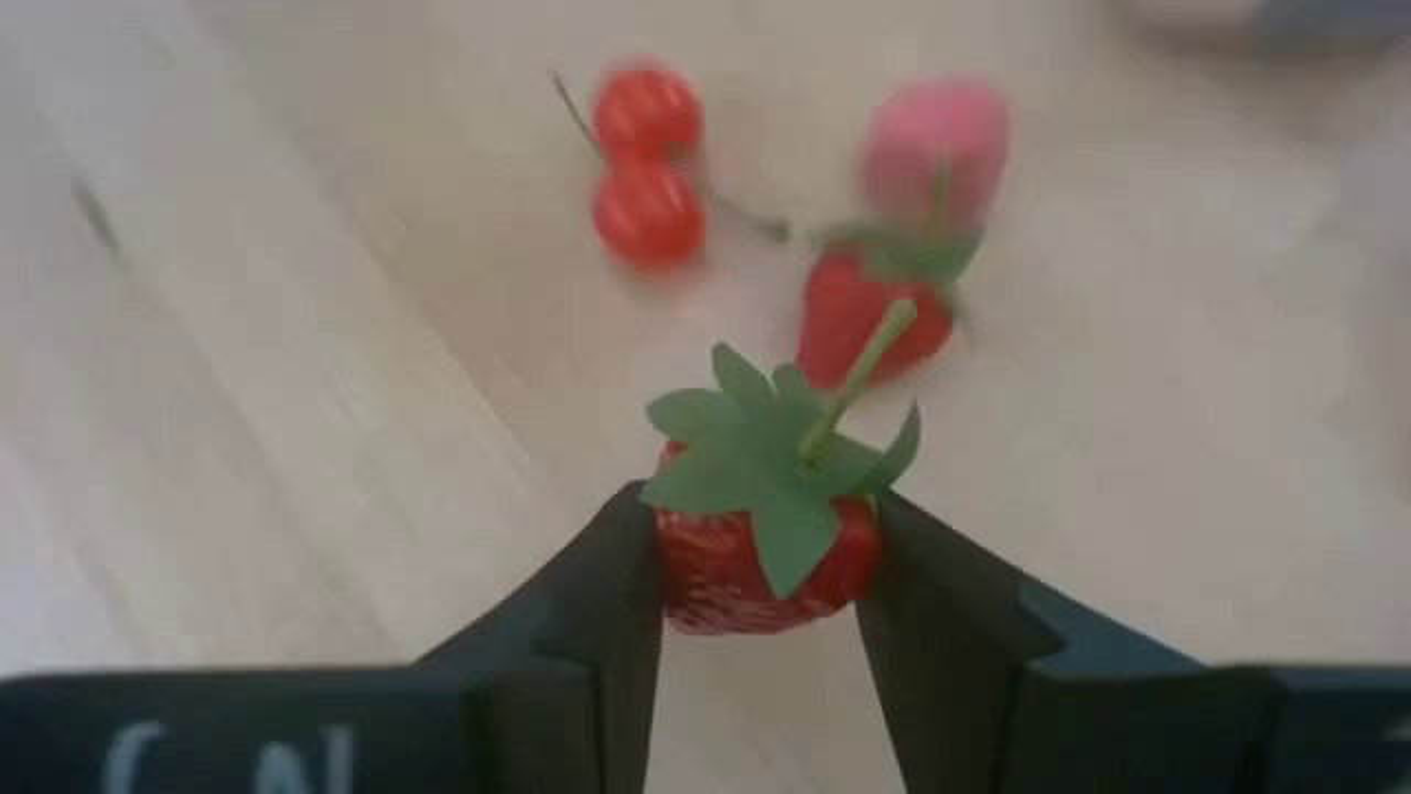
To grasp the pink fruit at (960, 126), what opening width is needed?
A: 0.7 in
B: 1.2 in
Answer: B
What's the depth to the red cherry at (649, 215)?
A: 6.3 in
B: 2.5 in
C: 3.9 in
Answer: A
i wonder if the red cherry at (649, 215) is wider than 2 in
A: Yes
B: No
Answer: B
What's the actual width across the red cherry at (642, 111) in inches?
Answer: 1.0 in.
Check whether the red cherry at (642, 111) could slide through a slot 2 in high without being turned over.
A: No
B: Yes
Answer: B
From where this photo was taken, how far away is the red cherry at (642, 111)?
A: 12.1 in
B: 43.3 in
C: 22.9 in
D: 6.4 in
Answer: D
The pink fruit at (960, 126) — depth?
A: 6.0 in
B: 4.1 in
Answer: A
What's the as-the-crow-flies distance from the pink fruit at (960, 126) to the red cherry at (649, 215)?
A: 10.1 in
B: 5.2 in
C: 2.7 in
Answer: C
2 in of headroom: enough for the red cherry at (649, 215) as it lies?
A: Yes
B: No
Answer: A
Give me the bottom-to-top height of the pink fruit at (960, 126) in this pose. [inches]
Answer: 1.0 in.
